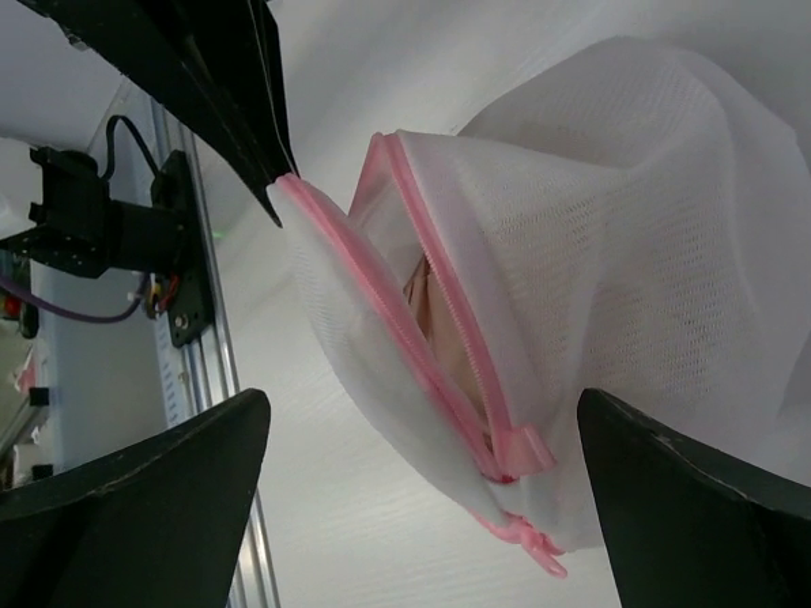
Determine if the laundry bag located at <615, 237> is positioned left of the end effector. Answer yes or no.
no
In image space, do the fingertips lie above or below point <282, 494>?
above
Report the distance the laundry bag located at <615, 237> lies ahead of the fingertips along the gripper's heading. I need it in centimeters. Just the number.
3.0
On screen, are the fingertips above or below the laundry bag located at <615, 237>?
below
